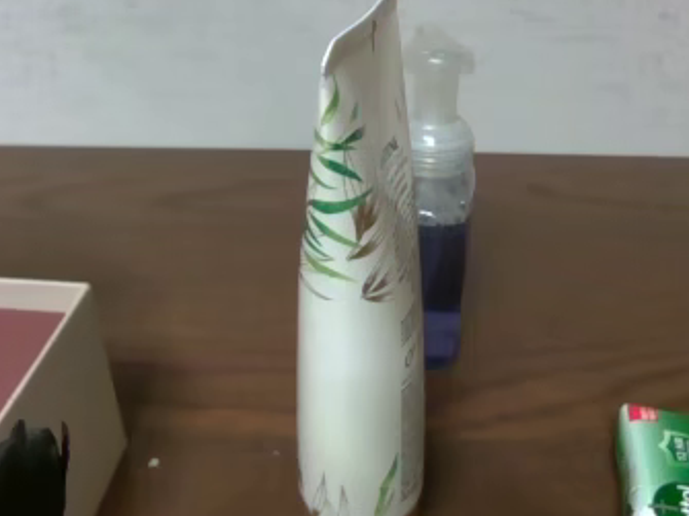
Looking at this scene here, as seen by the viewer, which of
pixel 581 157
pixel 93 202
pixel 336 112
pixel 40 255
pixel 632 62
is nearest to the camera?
pixel 336 112

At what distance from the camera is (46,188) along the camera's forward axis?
543 mm

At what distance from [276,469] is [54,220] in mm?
289

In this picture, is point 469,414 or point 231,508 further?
point 469,414

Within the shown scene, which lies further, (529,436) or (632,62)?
(632,62)

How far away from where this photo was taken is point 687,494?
0.852ft

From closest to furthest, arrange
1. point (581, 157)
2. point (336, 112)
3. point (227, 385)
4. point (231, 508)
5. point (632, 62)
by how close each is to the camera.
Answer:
point (336, 112)
point (231, 508)
point (227, 385)
point (632, 62)
point (581, 157)

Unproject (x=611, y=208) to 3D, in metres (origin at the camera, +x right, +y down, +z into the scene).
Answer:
(0.215, -0.040, 0.522)

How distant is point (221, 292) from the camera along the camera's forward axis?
42.5cm

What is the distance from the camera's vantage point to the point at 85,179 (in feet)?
1.82

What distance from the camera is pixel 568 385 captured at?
0.35 m

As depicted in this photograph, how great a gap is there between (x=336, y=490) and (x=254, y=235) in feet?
0.88

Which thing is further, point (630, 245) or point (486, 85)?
point (486, 85)

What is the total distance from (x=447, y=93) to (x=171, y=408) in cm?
20.9

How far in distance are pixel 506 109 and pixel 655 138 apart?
0.475 feet

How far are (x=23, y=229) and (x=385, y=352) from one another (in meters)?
0.37

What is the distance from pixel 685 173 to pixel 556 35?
17.3 cm

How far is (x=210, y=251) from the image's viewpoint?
0.47 m

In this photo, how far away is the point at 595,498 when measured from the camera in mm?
292

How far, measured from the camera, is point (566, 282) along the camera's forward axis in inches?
17.12

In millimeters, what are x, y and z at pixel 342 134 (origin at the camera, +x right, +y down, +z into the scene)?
(0, -32, 171)

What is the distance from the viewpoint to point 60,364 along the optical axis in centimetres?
24.9

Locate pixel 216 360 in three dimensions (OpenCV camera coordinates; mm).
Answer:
(-69, 56, 371)
